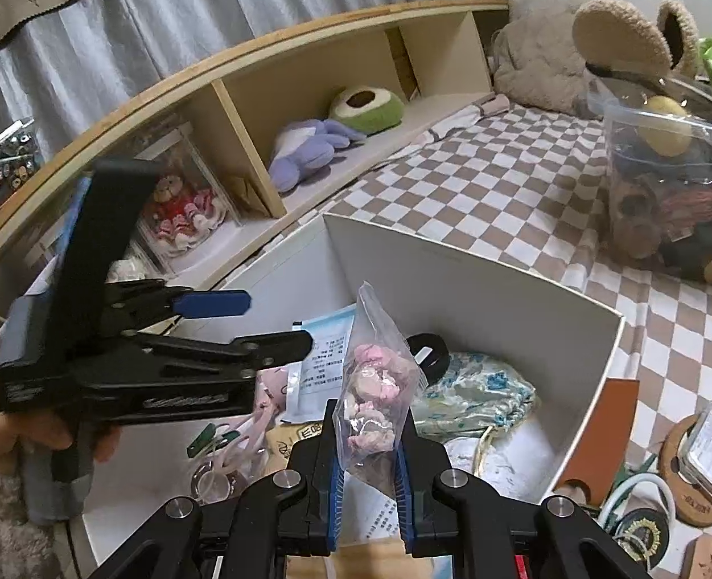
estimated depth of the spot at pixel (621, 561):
0.038 metres
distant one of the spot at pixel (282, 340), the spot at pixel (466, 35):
The spot at pixel (466, 35)
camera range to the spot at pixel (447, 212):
0.479 metres
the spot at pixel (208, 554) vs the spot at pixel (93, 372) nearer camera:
The spot at pixel (208, 554)
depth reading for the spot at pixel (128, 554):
0.045 metres
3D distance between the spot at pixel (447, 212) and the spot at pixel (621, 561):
0.476 metres
